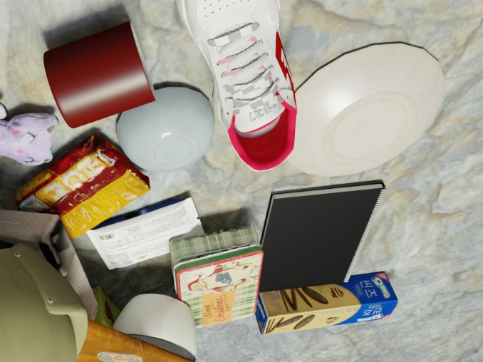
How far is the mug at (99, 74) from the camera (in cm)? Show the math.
Edge pixels: (51, 91), (142, 59)
Physical size ~ 9.0 cm
Size in the image = sqrt((142 - 51)**2 + (91 - 59)**2) = 96 px
Focal length ~ 650 px
Depth = focal length * physical size / size in the image = 650 * 9.0 / 96 = 60.9 cm
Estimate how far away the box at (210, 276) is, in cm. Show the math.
Edge pixels: (172, 272), (262, 256)
Physical size ~ 12.3 cm
Size in the image = sqrt((262 - 172)**2 + (272 - 256)**2) = 91 px
Depth = focal length * physical size / size in the image = 650 * 12.3 / 91 = 87.9 cm
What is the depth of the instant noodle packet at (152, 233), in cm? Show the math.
Edge pixels: (96, 250), (198, 215)
Physical size ~ 13.5 cm
Size in the image = sqrt((198 - 96)**2 + (250 - 215)**2) = 108 px
Depth = focal length * physical size / size in the image = 650 * 13.5 / 108 = 81.2 cm
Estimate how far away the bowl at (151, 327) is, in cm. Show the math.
Edge pixels: (118, 315), (197, 346)
Physical size ~ 11.3 cm
Size in the image = sqrt((197 - 118)**2 + (346 - 315)**2) = 85 px
Depth = focal length * physical size / size in the image = 650 * 11.3 / 85 = 86.4 cm
